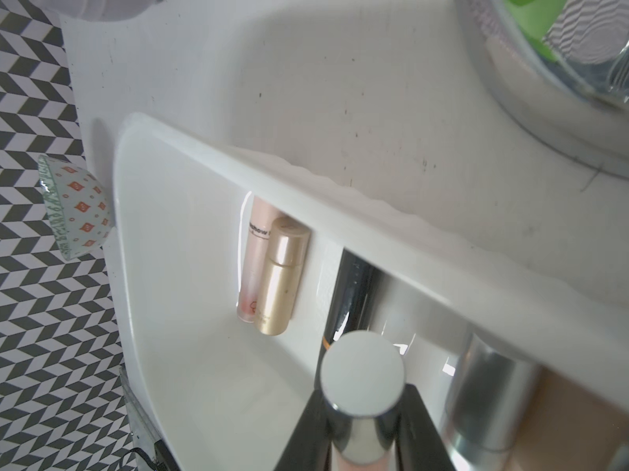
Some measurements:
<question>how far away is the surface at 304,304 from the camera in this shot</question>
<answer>15.9 cm</answer>
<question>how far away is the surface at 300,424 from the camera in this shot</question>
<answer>7.0 cm</answer>
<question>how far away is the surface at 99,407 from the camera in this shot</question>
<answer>58.4 cm</answer>
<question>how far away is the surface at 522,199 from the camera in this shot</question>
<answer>7.8 cm</answer>
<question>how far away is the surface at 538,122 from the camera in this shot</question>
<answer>7.0 cm</answer>
